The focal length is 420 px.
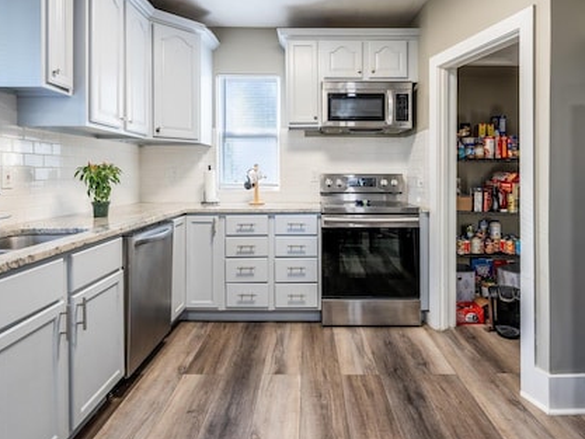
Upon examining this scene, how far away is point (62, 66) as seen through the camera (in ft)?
6.71

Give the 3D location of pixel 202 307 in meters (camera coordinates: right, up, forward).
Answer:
(-0.69, -0.67, 3.24)

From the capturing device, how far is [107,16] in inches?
93.5

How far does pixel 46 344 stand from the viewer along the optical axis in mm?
1528

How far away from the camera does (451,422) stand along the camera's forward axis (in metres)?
1.94

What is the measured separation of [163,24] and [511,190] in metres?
3.01

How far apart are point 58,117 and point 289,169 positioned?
2.00 metres

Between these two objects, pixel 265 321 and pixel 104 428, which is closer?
pixel 104 428

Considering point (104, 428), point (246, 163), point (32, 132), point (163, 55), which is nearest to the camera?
point (104, 428)

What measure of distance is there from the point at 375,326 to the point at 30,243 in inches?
90.7

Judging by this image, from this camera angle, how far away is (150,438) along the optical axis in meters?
1.85

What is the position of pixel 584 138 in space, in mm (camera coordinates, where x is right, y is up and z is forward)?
(1400, 393, 1950)

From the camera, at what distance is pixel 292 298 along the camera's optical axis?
10.6 ft

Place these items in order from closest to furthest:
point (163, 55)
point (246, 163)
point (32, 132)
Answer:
point (32, 132)
point (163, 55)
point (246, 163)

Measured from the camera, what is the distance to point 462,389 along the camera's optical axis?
88.5 inches

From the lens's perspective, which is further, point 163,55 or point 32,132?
point 163,55

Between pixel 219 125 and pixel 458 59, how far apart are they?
6.84 feet

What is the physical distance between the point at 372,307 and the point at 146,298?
1.62 m

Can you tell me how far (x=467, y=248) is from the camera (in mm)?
3353

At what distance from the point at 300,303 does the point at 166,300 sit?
1015 mm

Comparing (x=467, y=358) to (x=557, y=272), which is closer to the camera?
(x=557, y=272)

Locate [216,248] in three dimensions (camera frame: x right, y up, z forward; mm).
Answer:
(-579, -219, 3210)

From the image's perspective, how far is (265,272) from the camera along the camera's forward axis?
322 centimetres
